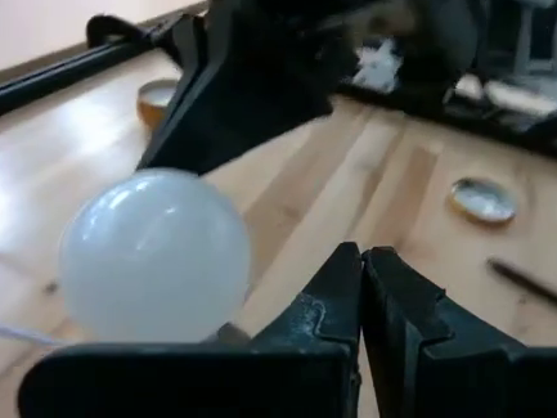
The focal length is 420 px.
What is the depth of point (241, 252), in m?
0.128
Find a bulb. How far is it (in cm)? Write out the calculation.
Pixel: (155, 255)
Endpoints: (61, 255), (250, 255)
Size in the image = 250 - 61 = 189 px
Actual size: about 5.2 cm
Distance from the camera = focal length * actual size / size in the image = 420 * 5.2 / 189 = 11.6 cm
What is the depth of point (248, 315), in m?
0.266
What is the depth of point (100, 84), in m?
0.473
